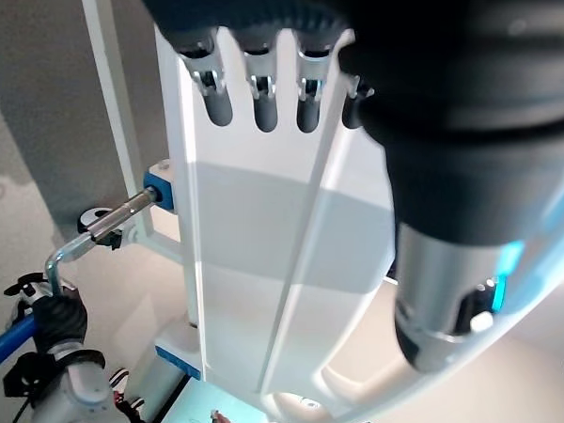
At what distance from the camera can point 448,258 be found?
6.4cm

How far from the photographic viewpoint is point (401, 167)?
0.06 m

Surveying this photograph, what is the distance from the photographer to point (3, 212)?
57.5 centimetres

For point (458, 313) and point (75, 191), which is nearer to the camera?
point (458, 313)

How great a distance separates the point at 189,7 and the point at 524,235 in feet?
0.30

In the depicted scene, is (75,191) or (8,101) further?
(75,191)

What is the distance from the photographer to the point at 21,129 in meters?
0.55

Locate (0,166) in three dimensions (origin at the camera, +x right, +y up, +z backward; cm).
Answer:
(-49.7, 7.8, -54.9)

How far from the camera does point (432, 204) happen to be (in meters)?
0.06

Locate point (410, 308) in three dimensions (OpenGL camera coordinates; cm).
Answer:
(3.7, -2.8, -8.2)

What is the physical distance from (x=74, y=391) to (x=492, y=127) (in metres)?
0.43

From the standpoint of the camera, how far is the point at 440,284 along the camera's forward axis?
7.0 centimetres

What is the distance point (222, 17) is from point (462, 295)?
89mm

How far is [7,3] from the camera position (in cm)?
48.1

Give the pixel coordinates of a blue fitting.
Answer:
(159,184)

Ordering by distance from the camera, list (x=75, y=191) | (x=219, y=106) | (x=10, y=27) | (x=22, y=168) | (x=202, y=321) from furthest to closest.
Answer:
(x=75, y=191), (x=22, y=168), (x=10, y=27), (x=202, y=321), (x=219, y=106)

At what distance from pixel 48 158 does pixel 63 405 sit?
1.577 feet

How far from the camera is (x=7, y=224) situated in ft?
1.92
